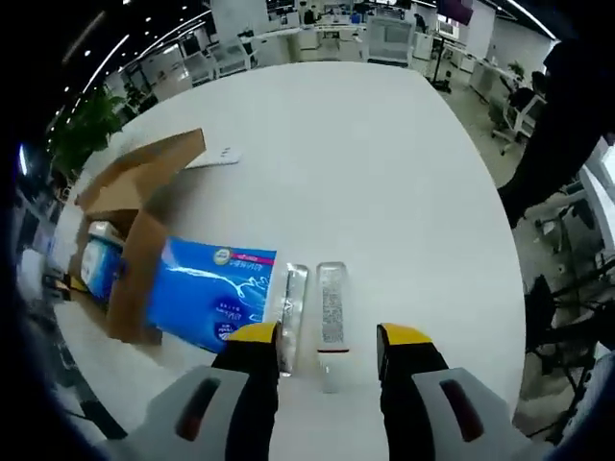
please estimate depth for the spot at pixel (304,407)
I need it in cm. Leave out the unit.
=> 15
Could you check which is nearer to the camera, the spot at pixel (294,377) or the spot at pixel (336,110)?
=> spot at pixel (294,377)
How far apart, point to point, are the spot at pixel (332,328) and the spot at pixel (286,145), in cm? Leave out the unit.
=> 29
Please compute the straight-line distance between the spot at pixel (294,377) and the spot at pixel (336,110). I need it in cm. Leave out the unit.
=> 45
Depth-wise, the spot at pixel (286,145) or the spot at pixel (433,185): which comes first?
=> spot at pixel (433,185)
